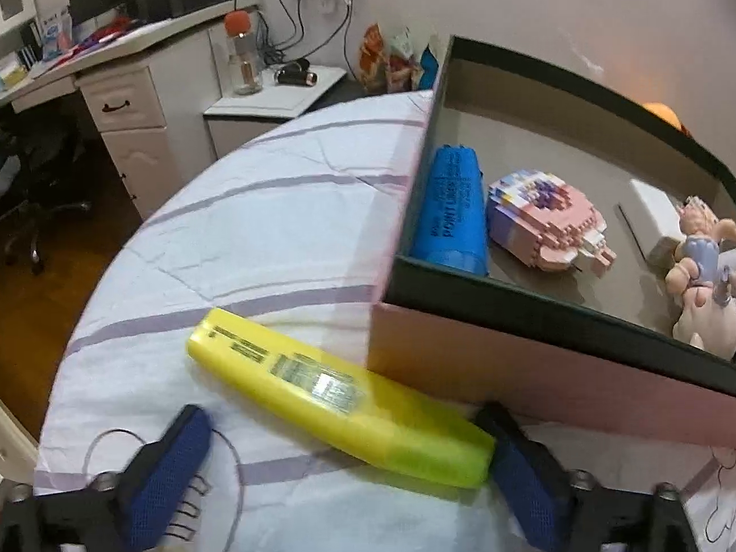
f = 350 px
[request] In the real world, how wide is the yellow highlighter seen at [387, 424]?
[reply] It measures about 2.4 cm.
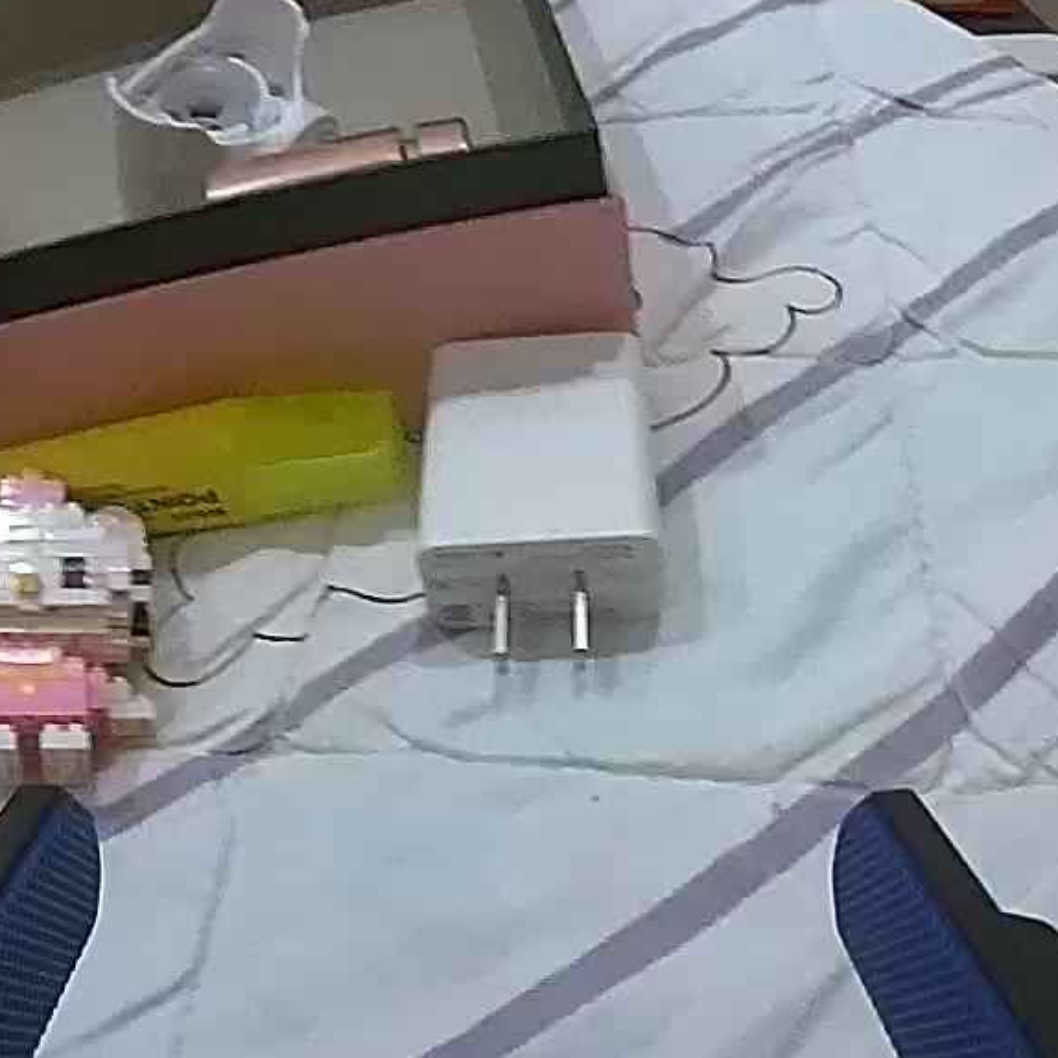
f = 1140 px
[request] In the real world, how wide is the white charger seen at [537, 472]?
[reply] It measures about 3.8 cm.
